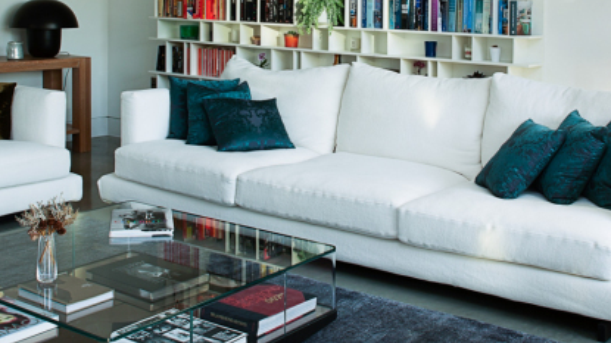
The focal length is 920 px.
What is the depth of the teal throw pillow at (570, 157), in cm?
381.1
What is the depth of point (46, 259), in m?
3.072
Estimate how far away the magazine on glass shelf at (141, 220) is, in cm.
367.8
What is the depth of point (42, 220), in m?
3.070
